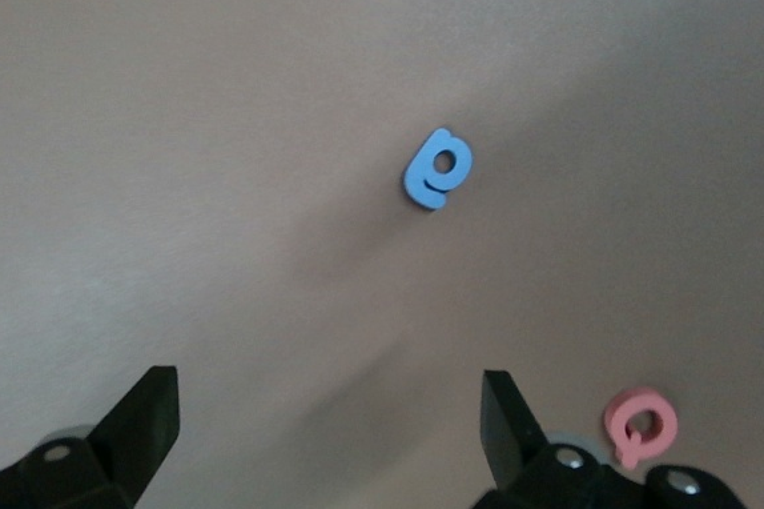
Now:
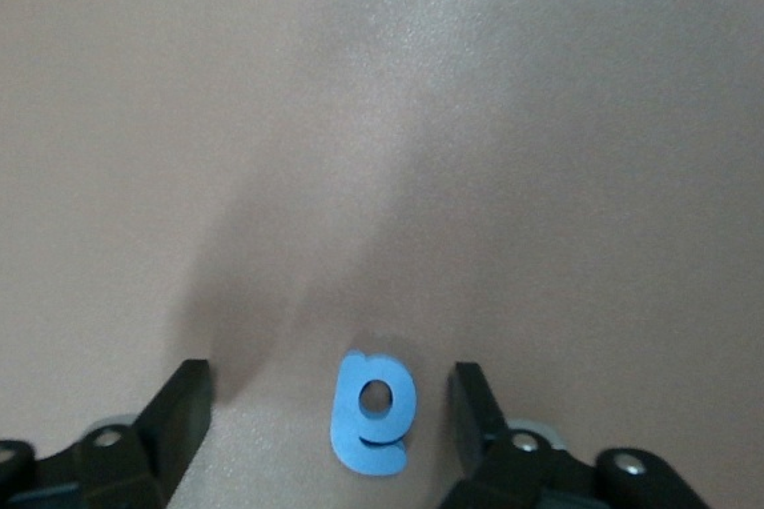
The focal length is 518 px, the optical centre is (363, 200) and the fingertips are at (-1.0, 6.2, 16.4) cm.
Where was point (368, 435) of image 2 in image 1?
[431, 178]
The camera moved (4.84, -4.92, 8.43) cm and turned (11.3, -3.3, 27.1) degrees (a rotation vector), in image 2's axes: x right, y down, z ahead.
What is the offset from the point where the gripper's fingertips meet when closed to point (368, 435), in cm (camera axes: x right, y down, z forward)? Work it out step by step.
In image 1: (431, 178)
Lens distortion: small
Without the rotation = (431, 178) rotated by (-11.3, 3.3, -27.1) degrees = (467, 241)
Disparity in y = 241 - 435 = -194 px
Pixels from centre = 241 - 200 = 41 px
Depth = (focal length · move down - pixels from centre · move ahead) / disparity = (518 · (-4.92) - 41 · 8.43) / (-194) = (-2548.56 - 345.63) / (-194) = -2894.19 / (-194) = 14.9 cm
Right of the camera = (x - centre x) · depth / focal length = (368 - 363) · 14.9 / 518 = 0.1 cm
Down from the camera = (y - centre y) · depth / focal length = (435 - 200) · 14.9 / 518 = 6.8 cm
From the fingertips = (right, down, depth) - fingertips = (0.1, 6.8, 14.9) - (-1.0, 6.2, 16.4) = (1.1, 0.6, -1.5) cm
Between the fingers? yes
